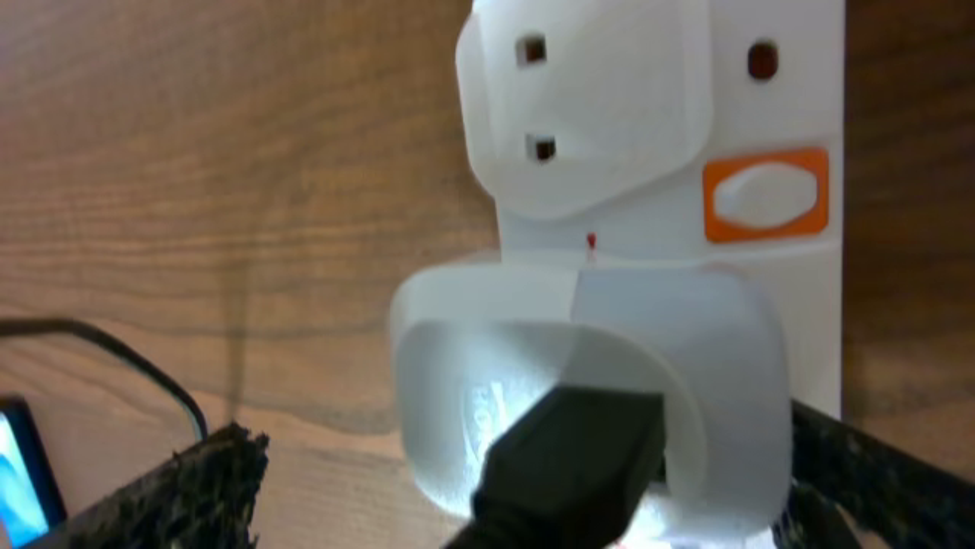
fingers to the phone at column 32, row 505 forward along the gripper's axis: 14 cm
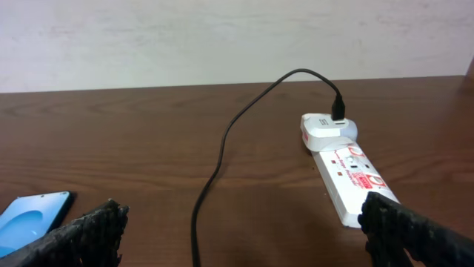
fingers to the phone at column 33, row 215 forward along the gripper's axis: 14 cm
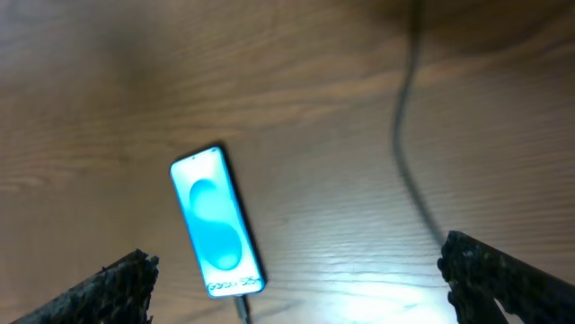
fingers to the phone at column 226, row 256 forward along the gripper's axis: 17 cm
